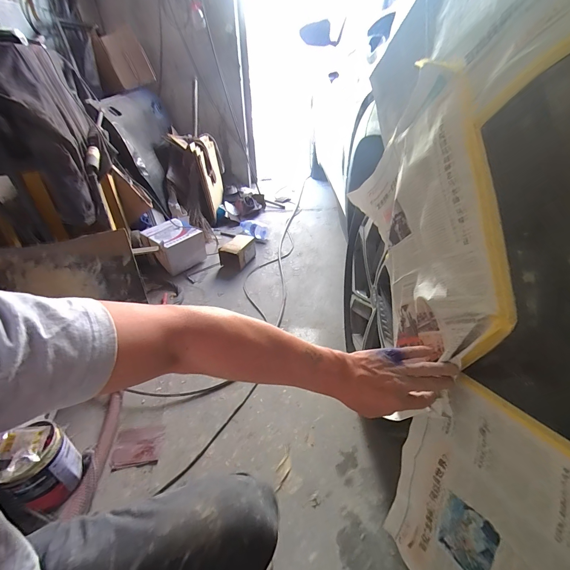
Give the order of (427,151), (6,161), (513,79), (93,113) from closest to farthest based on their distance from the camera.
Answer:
(513,79) → (427,151) → (6,161) → (93,113)

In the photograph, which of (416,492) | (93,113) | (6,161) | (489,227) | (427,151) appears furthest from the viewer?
(93,113)

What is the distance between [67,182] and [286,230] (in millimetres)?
1261

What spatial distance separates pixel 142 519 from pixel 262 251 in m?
1.482

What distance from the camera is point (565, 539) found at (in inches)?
12.32

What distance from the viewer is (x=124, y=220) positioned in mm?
1557

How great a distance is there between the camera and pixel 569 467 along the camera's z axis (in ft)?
0.969

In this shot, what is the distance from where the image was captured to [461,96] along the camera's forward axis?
35.8 cm

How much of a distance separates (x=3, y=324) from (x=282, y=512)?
780mm

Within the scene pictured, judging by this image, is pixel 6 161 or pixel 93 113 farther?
pixel 93 113

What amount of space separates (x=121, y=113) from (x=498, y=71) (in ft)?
5.631

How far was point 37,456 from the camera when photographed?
2.287 ft

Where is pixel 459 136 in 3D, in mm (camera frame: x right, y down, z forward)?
(211, -180, 365)

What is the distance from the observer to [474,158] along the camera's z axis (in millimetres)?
352

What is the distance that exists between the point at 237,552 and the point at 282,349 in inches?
9.52

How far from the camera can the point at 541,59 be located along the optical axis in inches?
10.51

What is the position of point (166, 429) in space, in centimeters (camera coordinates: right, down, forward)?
(-35.9, 43.7, 91.4)

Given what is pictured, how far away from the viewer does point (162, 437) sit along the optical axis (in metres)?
0.895

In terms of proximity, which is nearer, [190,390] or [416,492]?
[416,492]

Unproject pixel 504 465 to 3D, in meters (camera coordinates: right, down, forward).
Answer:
(0.273, 0.225, 0.376)

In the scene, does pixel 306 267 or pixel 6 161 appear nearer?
pixel 6 161

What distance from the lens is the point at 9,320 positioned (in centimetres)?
20.8

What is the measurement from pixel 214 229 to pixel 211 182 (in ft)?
1.048
